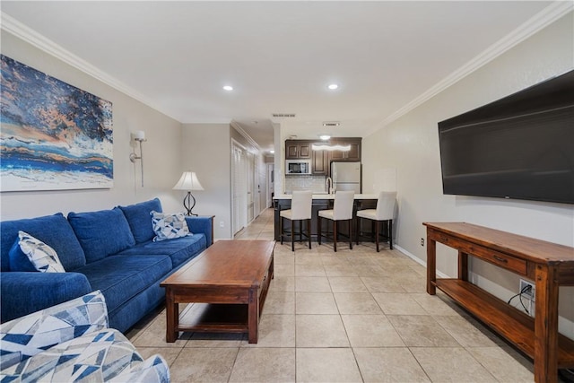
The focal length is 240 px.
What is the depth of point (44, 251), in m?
1.59
